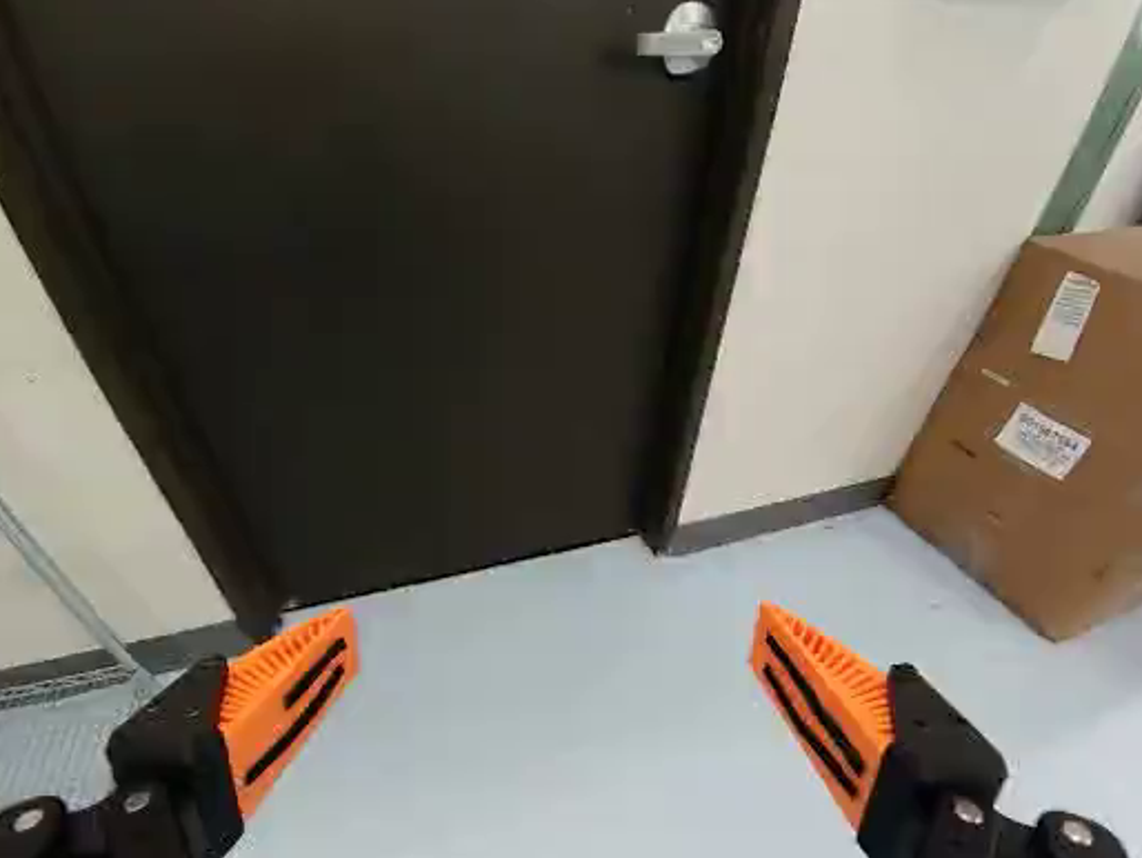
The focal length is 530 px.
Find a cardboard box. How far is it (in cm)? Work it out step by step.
Position in the image: (980, 398)
Edges: (1059, 236), (1059, 639)
Size in the image = 639 − 236 = 403 px
Actual size ≈ 84.3 cm
Distance = focal length × actual size ÷ size in the image = 530 × 84.3 ÷ 403 = 110.9 cm
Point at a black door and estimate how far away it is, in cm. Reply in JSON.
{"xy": [367, 276], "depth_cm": 82.6}
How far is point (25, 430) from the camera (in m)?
0.809
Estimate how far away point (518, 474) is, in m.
1.173
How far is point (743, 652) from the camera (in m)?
1.133
